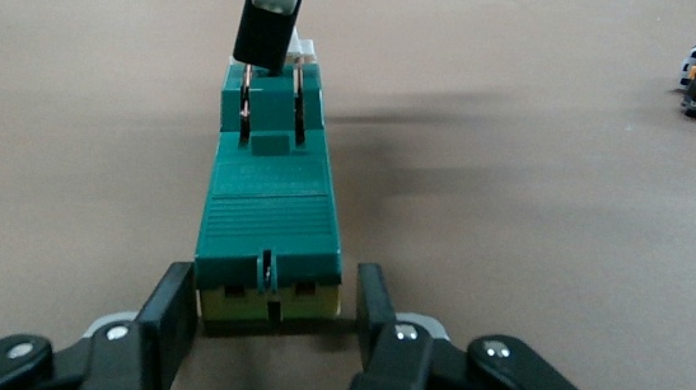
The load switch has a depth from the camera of 0.159m.
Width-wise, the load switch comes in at 0.043m.
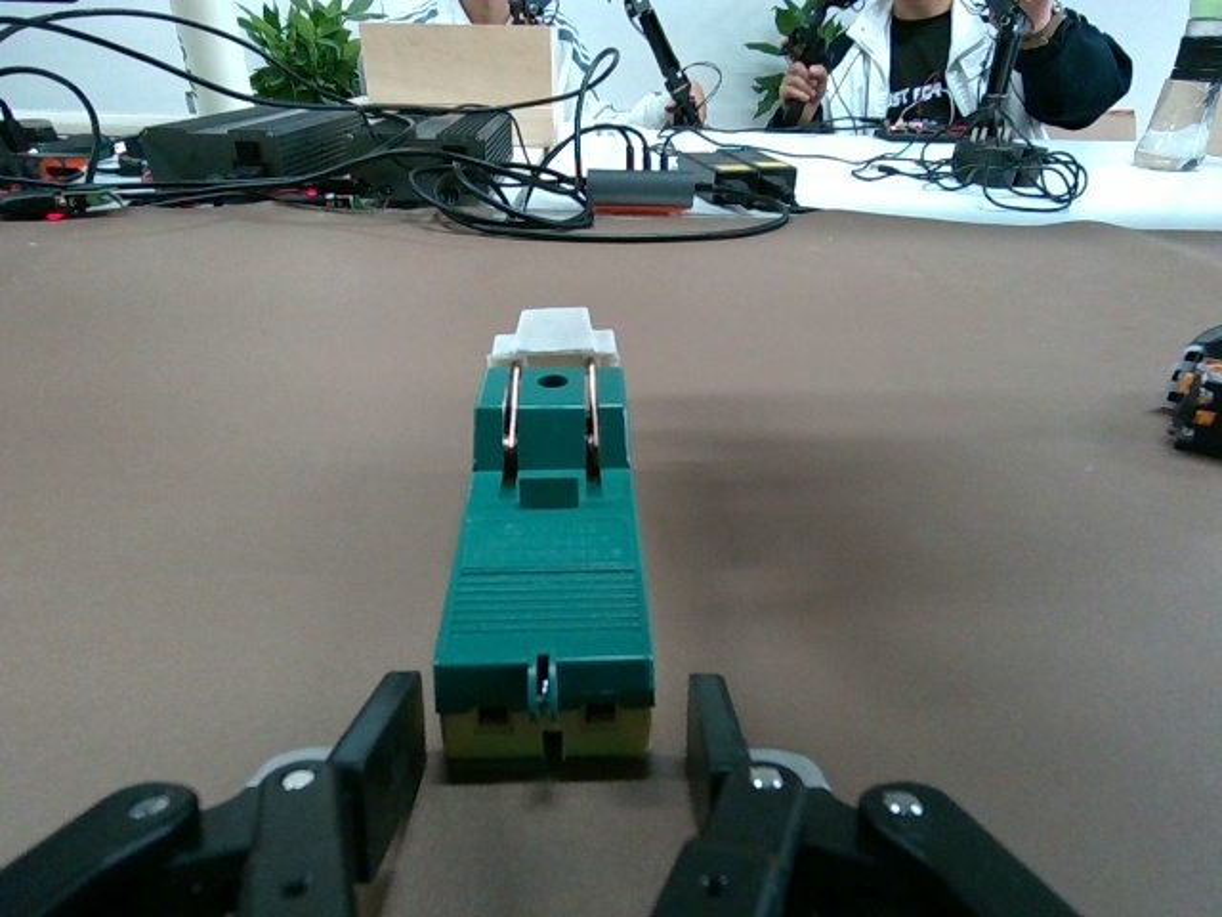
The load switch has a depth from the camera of 0.164m.
